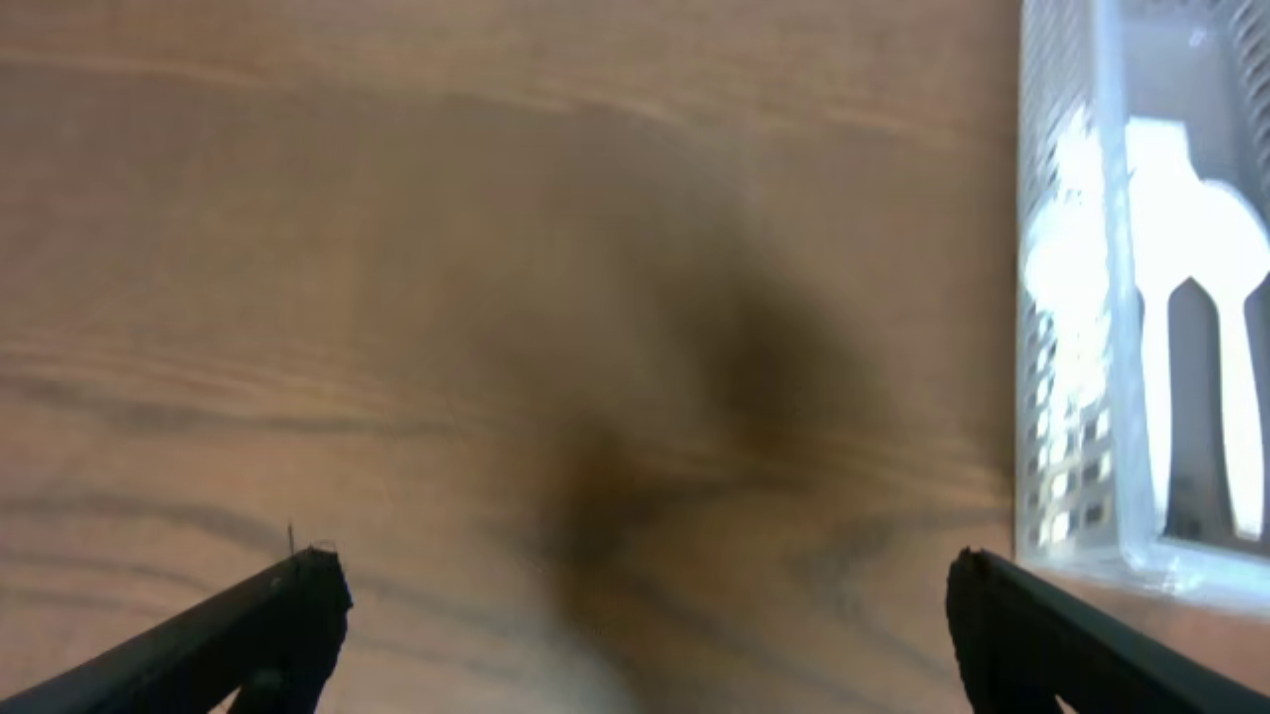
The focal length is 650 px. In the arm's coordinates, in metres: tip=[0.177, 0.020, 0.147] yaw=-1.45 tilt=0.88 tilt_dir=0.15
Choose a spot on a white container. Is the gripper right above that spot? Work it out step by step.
White container: at (1143, 98)
Spot straight below the gripper: (651, 621)
Error right in the image ≈ 0.253 m
Error up in the image ≈ 0.249 m
Image right, in the arm's axes = (cos(yaw), sin(yaw)) = (cos(-1.45), sin(-1.45)) = (0.121, -0.993)
Image up, in the arm's axes = (-sin(yaw), cos(yaw)) = (0.993, 0.121)
Move = error right * image right + error up * image up = 0.253 * (0.121, -0.993) + 0.249 * (0.993, 0.121) = (0.278, -0.221) m
Target = tip + move = (0.177, 0.020) + (0.278, -0.221) = (0.455, -0.201) m
Length of the move = sqrt(0.278^2 + (-0.221)^2) = 0.355 m
Lined up (within 0.02 m)? 0.355 >= 0.02, so no
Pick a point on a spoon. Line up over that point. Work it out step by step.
Spoon: at (1233, 266)
Spot straight below the gripper: (651, 621)
Error right in the image ≈ 0.262 m
Error up in the image ≈ 0.149 m
Image right, in the arm's axes = (cos(yaw), sin(yaw)) = (cos(-1.45), sin(-1.45)) = (0.121, -0.993)
Image up, in the arm's axes = (-sin(yaw), cos(yaw)) = (0.993, 0.121)
Move = error right * image right + error up * image up = 0.262 * (0.121, -0.993) + 0.149 * (0.993, 0.121) = (0.180, -0.242) m
Target = tip + move = (0.177, 0.020) + (0.180, -0.242) = (0.357, -0.222) m
Length of the move = sqrt(0.180^2 + (-0.242)^2) = 0.302 m
Lined up before moving (within 0.02 m)? 0.302 >= 0.02, so no
